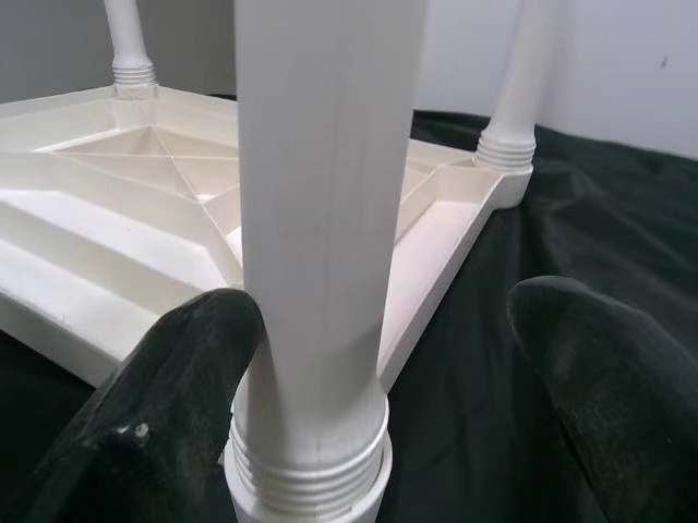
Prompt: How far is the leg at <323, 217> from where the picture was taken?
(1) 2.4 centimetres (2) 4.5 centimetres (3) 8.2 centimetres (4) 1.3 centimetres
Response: (3) 8.2 centimetres

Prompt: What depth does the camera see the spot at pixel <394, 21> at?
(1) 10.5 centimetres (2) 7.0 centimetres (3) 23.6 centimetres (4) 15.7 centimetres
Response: (2) 7.0 centimetres

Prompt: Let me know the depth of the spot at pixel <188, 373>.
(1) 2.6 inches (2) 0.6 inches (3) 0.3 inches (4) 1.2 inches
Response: (1) 2.6 inches

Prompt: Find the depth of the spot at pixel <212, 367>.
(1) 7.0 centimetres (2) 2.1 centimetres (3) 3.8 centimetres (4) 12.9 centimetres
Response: (1) 7.0 centimetres

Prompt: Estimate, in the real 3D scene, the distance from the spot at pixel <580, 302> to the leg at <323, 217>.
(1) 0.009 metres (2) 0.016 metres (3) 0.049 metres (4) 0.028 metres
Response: (3) 0.049 metres

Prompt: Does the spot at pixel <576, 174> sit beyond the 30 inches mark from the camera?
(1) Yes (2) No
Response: (2) No

